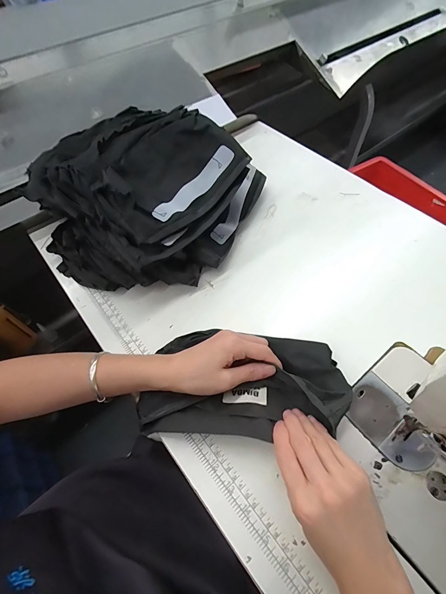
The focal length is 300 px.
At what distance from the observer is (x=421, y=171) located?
181.7 cm

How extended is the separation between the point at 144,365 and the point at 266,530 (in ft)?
0.637

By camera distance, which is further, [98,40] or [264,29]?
[264,29]

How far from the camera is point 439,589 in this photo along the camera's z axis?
258 millimetres

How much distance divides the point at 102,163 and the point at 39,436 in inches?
37.47

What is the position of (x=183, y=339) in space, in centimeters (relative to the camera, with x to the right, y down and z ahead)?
(-5.0, 5.3, 37.7)

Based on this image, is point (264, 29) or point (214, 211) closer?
point (214, 211)

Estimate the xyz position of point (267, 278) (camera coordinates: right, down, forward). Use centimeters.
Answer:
(6.6, -2.7, 45.1)

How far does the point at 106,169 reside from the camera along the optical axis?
40.6 centimetres

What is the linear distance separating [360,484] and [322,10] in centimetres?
143.6

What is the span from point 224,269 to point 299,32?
0.971m

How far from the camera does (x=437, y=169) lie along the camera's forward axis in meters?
1.853

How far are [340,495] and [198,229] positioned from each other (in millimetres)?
332

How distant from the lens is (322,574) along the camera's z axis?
0.262m

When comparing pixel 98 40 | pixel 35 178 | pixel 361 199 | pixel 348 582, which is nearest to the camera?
pixel 348 582

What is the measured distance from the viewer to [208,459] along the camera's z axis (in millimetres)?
313

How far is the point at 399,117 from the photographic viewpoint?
1769mm

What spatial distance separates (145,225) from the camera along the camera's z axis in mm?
374

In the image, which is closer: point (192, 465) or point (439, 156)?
point (192, 465)

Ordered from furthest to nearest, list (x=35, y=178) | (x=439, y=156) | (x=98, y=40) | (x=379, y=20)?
1. (x=439, y=156)
2. (x=379, y=20)
3. (x=98, y=40)
4. (x=35, y=178)

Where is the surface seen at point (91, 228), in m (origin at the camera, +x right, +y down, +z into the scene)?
(-0.169, -0.088, 0.386)

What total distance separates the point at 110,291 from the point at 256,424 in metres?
0.262

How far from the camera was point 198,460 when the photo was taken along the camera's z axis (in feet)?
1.021
